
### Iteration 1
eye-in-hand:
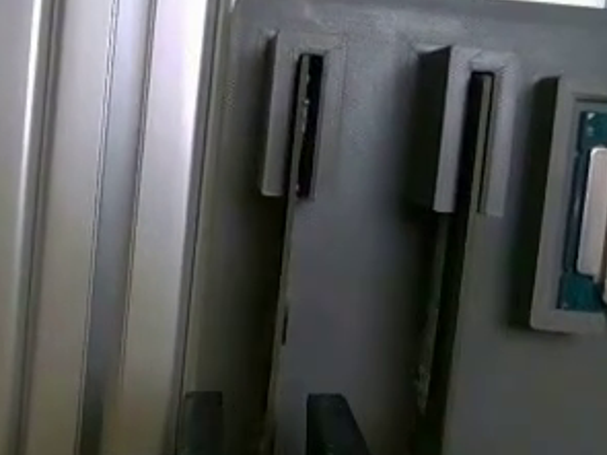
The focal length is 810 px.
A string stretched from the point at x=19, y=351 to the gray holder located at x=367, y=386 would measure three inches.
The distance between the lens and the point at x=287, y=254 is seven inches.
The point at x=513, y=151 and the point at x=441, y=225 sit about one inch from each other.

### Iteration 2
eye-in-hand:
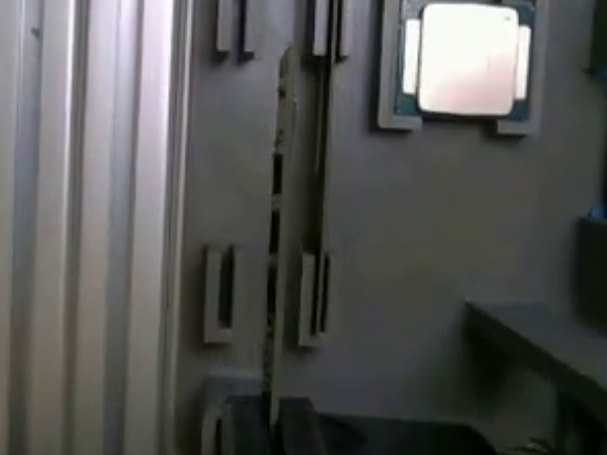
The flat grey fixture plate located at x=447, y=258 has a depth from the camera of thirteen inches.
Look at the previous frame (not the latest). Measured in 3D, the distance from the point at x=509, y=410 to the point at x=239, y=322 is three inches.
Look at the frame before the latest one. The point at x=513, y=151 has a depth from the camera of eight inches.
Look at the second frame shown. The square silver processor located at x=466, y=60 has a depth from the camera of thirteen inches.
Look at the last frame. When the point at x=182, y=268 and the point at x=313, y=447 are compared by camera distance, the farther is the point at x=182, y=268.
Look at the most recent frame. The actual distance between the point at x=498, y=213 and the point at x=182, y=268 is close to five inches.
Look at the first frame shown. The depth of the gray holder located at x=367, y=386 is eight inches.
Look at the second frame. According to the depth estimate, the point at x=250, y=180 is thirteen inches from the camera.
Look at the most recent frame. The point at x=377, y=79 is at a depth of thirteen inches.
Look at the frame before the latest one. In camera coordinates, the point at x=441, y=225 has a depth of seven inches.
